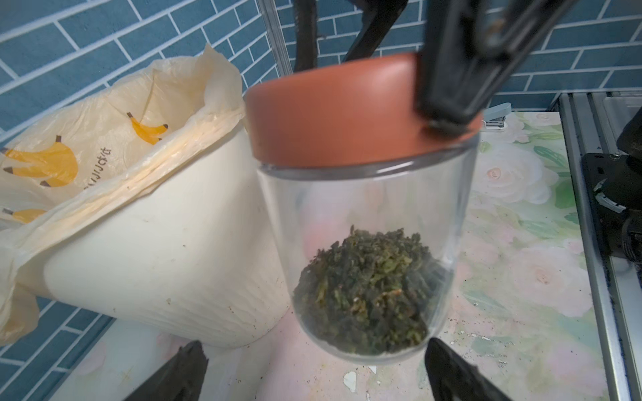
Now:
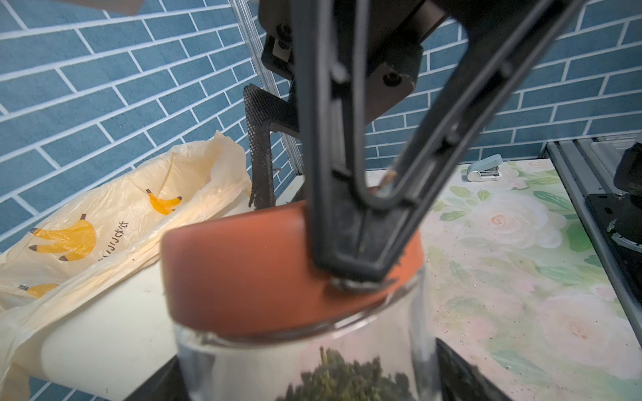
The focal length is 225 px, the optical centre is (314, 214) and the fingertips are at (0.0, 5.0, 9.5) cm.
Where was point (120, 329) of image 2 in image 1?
[121, 256]
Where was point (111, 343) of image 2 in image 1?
[114, 268]
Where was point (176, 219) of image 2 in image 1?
[170, 145]
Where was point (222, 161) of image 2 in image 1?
[216, 82]
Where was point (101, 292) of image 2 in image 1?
[97, 220]
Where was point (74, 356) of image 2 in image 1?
[78, 279]
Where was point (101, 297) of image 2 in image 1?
[97, 225]
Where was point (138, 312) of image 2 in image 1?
[137, 240]
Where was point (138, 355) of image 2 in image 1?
[142, 280]
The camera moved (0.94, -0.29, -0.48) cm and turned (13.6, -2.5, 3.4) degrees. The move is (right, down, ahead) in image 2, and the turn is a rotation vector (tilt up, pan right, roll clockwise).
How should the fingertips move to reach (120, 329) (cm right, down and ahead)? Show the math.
In image 1: (121, 256)
Lens distortion: small
With the camera's turn undone = (121, 256) rotated by (-13.6, 2.5, -3.4) degrees = (127, 324)
Disparity in x = 127 − 120 = 7 px, too small to triangulate
Depth ≈ 14.5 cm
Right of the camera ≈ -12.5 cm
Down from the camera ≈ 6.9 cm
From the fingertips = (right, down, depth) − fingertips = (-12.5, 6.9, 14.5) − (0.0, 5.0, 9.5) = (-12.5, 1.9, 5.0) cm
Is that point where the fingertips would close? no
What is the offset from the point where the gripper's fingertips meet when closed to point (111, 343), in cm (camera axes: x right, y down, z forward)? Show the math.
In image 1: (114, 268)
Lens distortion: small
With the camera's turn undone = (114, 268) rotated by (-13.6, 2.5, -3.4) degrees = (118, 338)
Disparity in x = 118 − 111 = 7 px, too small to triangulate
Depth ≈ 14.5 cm
Right of the camera ≈ -13.1 cm
Down from the camera ≈ 7.8 cm
From the fingertips = (right, down, depth) − fingertips = (-13.1, 7.8, 14.5) − (0.0, 5.0, 9.5) = (-13.1, 2.8, 5.0) cm
Is that point where the fingertips would close? no
